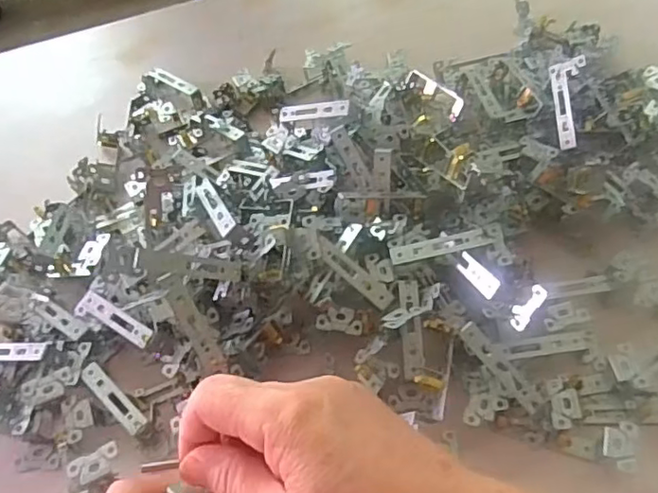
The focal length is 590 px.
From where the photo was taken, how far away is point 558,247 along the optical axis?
0.484 metres

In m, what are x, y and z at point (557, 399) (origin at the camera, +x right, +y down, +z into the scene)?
(0.151, 0.101, 0.392)

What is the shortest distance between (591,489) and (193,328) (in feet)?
0.915

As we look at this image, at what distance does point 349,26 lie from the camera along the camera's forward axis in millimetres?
691

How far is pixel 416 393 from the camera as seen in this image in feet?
1.372

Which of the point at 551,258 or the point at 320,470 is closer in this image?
the point at 320,470

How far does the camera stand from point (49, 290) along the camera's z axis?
48.6 cm

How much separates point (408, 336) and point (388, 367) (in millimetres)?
28

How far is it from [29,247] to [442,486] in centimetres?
41.0

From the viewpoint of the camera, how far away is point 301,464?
0.234m

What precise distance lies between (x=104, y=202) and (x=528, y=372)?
0.391 meters

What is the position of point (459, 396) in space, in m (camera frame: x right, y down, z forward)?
(0.093, 0.106, 0.423)

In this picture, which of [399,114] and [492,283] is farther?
[399,114]

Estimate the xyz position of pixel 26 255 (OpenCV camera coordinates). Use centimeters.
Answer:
(-25.3, 0.6, 49.7)

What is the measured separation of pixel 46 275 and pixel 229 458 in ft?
0.961

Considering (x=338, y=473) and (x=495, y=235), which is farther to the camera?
(x=495, y=235)

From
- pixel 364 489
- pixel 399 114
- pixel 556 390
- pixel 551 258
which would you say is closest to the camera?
pixel 364 489

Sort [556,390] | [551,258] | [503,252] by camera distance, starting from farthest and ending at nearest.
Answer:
[551,258]
[503,252]
[556,390]

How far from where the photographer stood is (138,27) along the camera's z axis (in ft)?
2.393

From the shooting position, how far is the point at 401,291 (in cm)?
41.9

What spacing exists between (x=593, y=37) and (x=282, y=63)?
1.102 feet

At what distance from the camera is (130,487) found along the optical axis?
0.934ft

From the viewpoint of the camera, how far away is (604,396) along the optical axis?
0.410m
